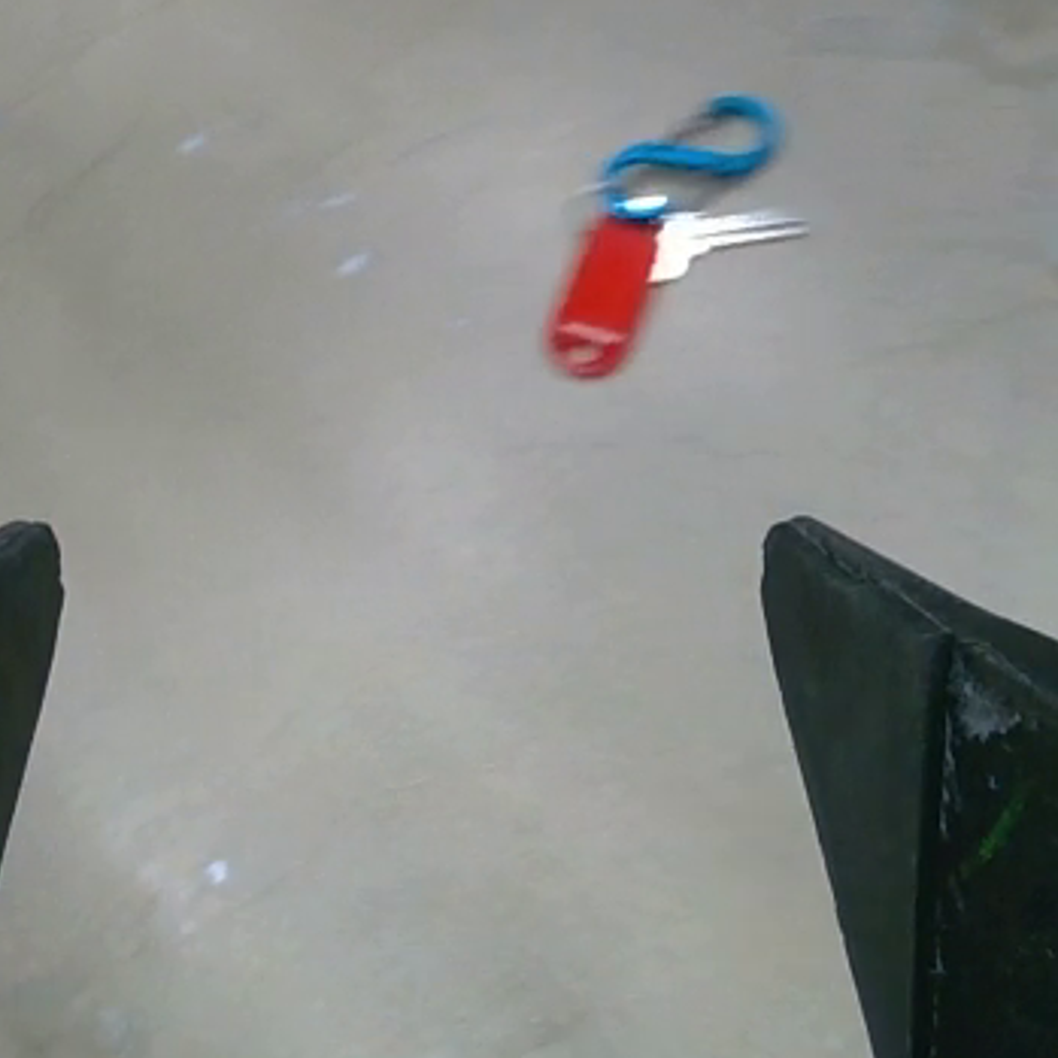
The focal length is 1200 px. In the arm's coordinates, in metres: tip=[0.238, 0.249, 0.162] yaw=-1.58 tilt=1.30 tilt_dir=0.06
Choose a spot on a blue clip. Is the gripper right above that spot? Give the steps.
Blue clip: pixel (671, 156)
Where the gripper would land: (567, 718)
Gap right in the image ≈ 0.037 m
Gap up in the image ≈ 0.144 m
Image right, in the arm's axes = (cos(yaw), sin(yaw)) = (cos(-1.58), sin(-1.58)) = (-0.009, -1.000)
Image up, in the arm's axes = (-sin(yaw), cos(yaw)) = (1.000, -0.009)
Move = gap right × image right + gap up × image up = 0.037 × (-0.009, -1.000) + 0.144 × (1.000, -0.009) = (0.144, -0.038) m
Target = tip + move = (0.238, 0.249) + (0.144, -0.038) = (0.382, 0.211) m
Length of the move = √(0.144² + (-0.038)²) = 0.149 m
Lined up (within 0.02 m)? 0.149 ≥ 0.02, so no
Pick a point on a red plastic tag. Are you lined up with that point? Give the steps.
Red plastic tag: pixel (595, 322)
Where the gripper would land: (567, 718)
Gap right in the image ≈ 0.013 m
Gap up in the image ≈ 0.100 m
Image right, in the arm's axes = (cos(yaw), sin(yaw)) = (cos(-1.58), sin(-1.58)) = (-0.009, -1.000)
Image up, in the arm's axes = (-sin(yaw), cos(yaw)) = (1.000, -0.009)
Move = gap right × image right + gap up × image up = 0.013 × (-0.009, -1.000) + 0.100 × (1.000, -0.009) = (0.100, -0.014) m
Target = tip + move = (0.238, 0.249) + (0.100, -0.014) = (0.338, 0.235) m
Length of the move = √(0.100² + (-0.014)²) = 0.101 m
Lined up (within 0.02 m)? 0.101 ≥ 0.02, so no
